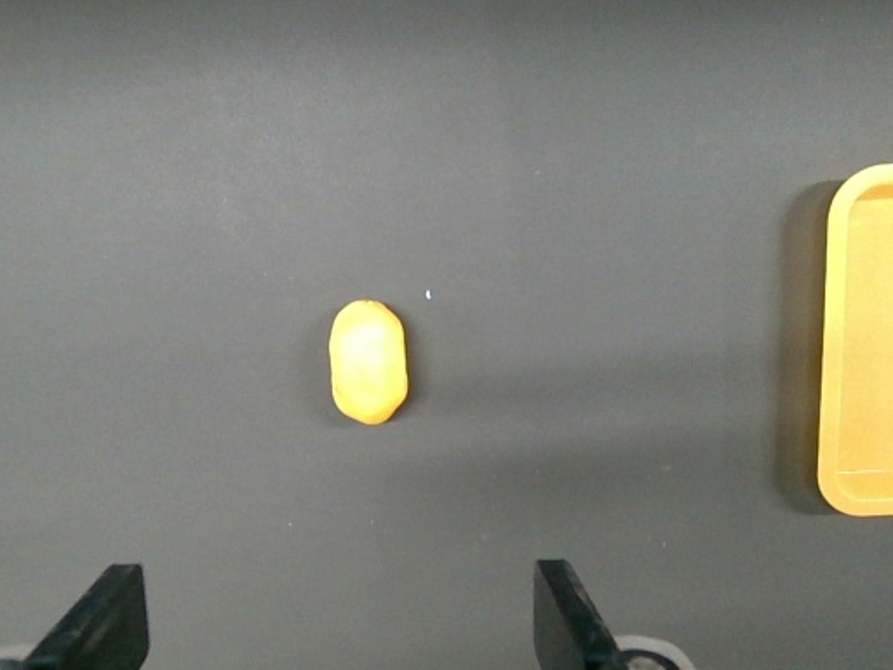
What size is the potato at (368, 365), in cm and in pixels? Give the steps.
Actual size ~ 9.2 cm
Endpoints: (365, 299), (372, 424)
Size in the image = sqrt((372 - 365)**2 + (424 - 299)**2) = 125 px
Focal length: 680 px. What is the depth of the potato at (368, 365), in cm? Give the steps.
Depth = focal length * actual size / size in the image = 680 * 9.2 / 125 = 50.0 cm
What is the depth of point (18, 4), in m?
0.496
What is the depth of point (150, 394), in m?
0.542
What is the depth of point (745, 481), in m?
0.541
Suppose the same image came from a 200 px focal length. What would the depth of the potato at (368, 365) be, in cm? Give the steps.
Depth = focal length * actual size / size in the image = 200 * 9.2 / 125 = 14.7 cm
